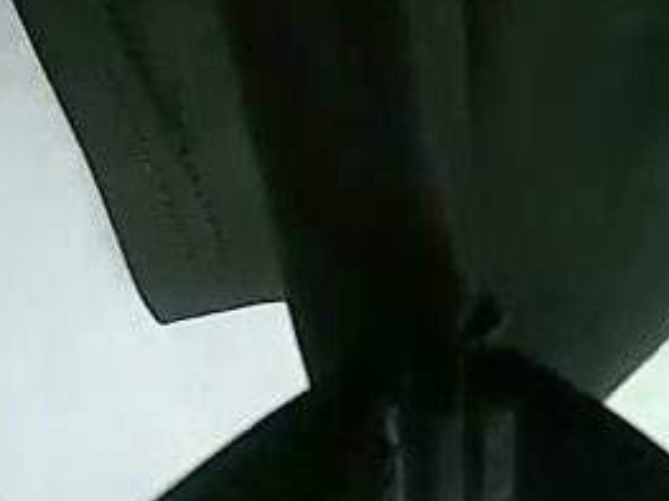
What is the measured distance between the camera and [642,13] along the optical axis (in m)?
0.179

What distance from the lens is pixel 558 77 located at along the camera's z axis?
0.613 ft

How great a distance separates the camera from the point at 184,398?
23.1cm

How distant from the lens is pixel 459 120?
0.190m

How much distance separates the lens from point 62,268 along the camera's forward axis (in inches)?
8.70

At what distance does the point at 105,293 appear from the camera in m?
0.222

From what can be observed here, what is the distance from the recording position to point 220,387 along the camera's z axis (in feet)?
0.750

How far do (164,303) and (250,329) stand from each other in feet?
0.054

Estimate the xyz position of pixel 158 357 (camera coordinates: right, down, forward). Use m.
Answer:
(-0.033, 0.020, 0.227)

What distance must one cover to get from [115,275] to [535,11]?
0.302 feet

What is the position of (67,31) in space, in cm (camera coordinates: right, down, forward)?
(-4.3, -3.6, 19.6)

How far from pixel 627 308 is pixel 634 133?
3.3cm

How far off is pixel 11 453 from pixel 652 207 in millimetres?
137

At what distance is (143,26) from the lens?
0.625ft

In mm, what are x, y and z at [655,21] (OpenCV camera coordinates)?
(51, -37, 179)

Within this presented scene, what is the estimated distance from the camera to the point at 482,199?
0.647 ft

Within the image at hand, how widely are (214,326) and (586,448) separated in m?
0.118
